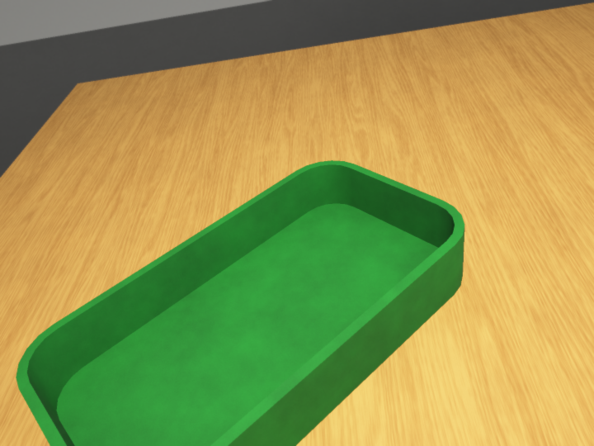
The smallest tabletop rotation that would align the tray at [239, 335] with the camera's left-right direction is 42 degrees.
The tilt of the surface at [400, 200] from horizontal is 90 degrees.
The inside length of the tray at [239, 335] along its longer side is 36.1 cm.
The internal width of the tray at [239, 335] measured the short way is 18.9 cm.
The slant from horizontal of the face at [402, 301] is 90 degrees.
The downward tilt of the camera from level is 37 degrees.
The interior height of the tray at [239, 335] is 5.4 cm.
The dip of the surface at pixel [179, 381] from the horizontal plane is 0 degrees.
